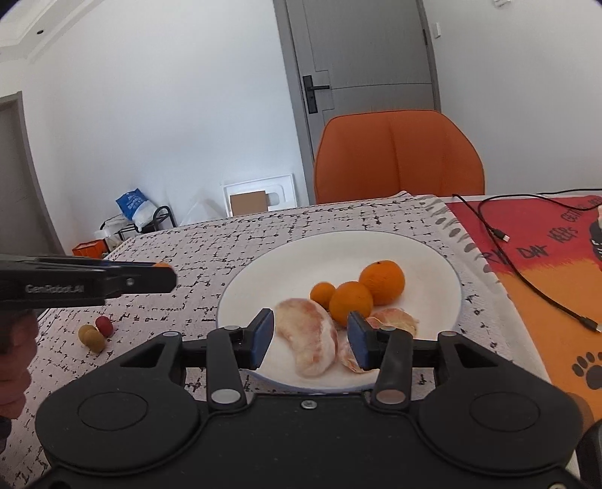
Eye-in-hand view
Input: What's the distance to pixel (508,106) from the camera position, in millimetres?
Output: 755 millimetres
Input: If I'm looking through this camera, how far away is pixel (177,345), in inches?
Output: 3.1 inches
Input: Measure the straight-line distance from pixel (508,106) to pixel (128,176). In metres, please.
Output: 2.337 metres
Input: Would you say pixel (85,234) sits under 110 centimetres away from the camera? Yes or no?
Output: No
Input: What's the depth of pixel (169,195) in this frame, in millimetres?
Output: 1820 millimetres
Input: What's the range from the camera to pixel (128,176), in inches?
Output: 69.3 inches
